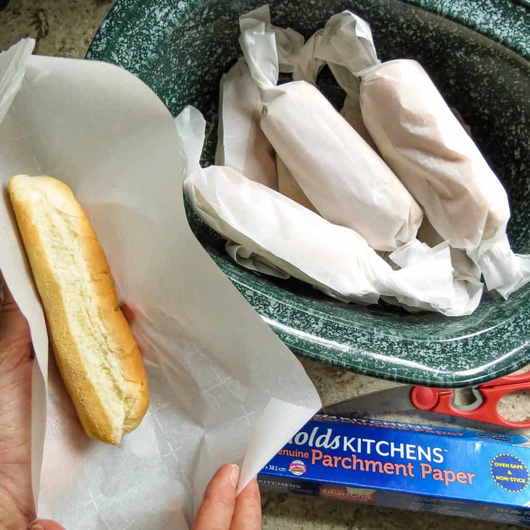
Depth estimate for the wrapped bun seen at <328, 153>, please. It's about 19.6 inches away.
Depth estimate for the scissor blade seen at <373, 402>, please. It's about 23.4 inches away.
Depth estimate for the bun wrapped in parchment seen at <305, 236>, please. It's about 19.0 inches away.
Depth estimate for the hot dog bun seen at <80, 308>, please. It's about 17.8 inches away.
